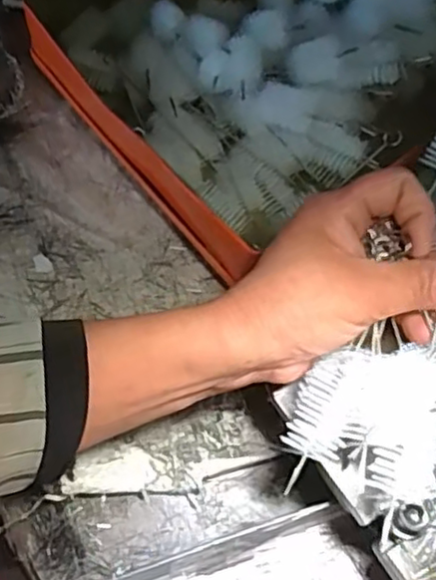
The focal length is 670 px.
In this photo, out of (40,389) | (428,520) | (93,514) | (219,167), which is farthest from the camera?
(219,167)

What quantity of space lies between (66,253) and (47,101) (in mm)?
127

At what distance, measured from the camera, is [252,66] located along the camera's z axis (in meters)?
0.423

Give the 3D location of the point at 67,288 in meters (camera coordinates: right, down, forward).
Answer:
(-0.102, -0.001, 0.441)

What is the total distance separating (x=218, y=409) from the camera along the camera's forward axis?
0.414 metres

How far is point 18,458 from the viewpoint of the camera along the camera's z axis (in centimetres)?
30.6

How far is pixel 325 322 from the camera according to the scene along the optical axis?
31.3 centimetres

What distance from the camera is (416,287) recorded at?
319 millimetres

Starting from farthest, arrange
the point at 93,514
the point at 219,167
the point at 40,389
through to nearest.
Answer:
the point at 219,167 > the point at 93,514 > the point at 40,389

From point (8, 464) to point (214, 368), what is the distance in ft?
0.350

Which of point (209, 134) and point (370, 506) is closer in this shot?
point (370, 506)

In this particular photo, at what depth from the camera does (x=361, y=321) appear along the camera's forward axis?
0.317 m

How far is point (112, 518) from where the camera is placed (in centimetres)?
39.7

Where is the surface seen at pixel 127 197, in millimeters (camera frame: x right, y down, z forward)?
(-66, -67, 472)

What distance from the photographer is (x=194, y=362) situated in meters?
0.310

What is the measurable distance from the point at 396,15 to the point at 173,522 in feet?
1.124

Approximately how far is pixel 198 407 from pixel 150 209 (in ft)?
0.470

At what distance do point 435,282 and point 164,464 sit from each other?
18.6cm

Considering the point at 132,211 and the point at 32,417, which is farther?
the point at 132,211

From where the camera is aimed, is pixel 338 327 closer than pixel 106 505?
Yes

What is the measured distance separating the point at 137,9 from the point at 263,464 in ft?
1.083

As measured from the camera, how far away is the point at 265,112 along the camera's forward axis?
1.399 ft

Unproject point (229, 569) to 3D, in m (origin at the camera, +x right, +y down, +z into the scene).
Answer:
(0.005, 0.157, 0.387)
